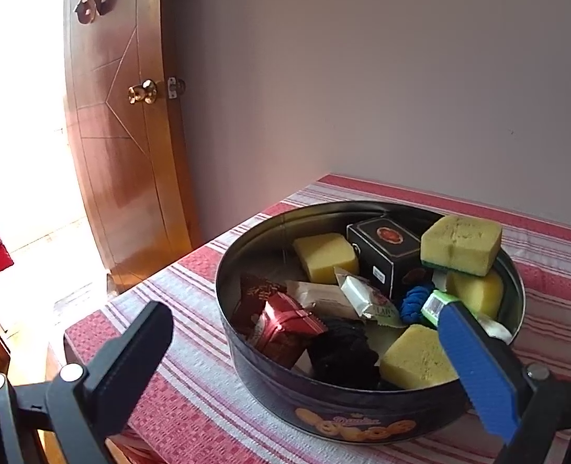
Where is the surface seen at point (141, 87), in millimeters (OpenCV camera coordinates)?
(-368, -356, 686)

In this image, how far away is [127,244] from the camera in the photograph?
1.167m

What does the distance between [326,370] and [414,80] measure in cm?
49.9

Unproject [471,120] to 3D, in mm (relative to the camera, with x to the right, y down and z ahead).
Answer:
(317, -188, 458)

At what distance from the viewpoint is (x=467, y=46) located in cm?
40.1

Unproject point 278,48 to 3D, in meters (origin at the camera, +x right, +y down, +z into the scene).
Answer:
(-0.019, -0.390, 0.606)

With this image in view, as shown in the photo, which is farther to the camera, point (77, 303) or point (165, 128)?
point (77, 303)

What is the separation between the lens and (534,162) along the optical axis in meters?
0.417

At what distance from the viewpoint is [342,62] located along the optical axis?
0.545 metres

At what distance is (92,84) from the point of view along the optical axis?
87.6 centimetres

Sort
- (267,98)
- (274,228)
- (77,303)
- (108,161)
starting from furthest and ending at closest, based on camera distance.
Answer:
(77,303)
(108,161)
(267,98)
(274,228)

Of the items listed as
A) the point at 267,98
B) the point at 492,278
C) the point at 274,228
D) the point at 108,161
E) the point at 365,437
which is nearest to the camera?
the point at 365,437

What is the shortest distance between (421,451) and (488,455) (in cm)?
5.0

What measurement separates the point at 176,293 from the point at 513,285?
333mm

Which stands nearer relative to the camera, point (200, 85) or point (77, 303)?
point (200, 85)

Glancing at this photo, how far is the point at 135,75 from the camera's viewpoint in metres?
0.722

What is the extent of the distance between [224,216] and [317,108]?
43.6 centimetres

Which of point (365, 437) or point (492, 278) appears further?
point (492, 278)

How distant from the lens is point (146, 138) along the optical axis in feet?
2.611

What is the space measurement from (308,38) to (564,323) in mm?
639

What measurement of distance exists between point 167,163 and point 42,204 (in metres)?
1.986

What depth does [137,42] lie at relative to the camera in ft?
2.198

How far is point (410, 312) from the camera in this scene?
0.254 metres
